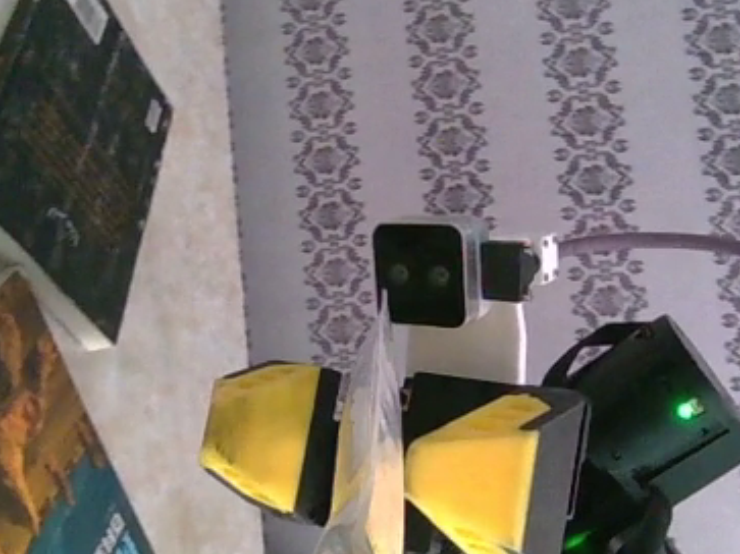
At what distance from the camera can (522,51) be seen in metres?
0.814

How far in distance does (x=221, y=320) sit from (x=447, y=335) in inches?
16.31

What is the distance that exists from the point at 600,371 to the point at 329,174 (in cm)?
53.4

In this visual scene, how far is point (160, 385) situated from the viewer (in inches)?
22.26

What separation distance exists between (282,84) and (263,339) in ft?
0.894

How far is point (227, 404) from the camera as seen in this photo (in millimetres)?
275

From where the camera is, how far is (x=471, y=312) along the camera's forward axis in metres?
0.303

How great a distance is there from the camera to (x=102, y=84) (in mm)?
507

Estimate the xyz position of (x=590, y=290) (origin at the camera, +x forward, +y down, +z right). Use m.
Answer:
(0.777, 0.013, 0.212)

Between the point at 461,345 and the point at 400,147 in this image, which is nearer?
the point at 461,345

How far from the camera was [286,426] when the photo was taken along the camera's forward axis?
11.73 inches

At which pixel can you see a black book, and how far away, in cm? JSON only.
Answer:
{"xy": [66, 143], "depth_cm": 45.7}

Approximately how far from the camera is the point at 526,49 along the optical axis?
2.671ft

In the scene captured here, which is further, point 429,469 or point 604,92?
point 604,92

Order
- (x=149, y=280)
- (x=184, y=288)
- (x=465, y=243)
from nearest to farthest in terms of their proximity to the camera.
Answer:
(x=465, y=243), (x=149, y=280), (x=184, y=288)

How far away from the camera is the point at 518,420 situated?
0.240 metres

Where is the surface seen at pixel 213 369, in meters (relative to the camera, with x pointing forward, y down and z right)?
(0.667, 0.078, -0.131)

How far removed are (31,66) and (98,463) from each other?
0.226 metres
